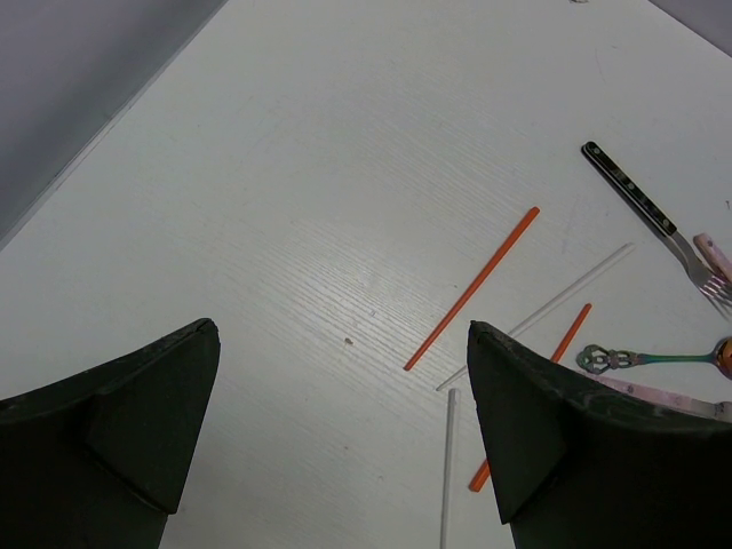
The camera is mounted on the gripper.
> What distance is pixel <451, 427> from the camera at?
35.3 cm
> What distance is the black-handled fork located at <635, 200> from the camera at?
41.6 cm
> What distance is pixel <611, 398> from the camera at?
8.2 cm
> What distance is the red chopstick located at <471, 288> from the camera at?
37.7 cm
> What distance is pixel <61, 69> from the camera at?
33.4 cm
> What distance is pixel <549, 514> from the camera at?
8.4 cm
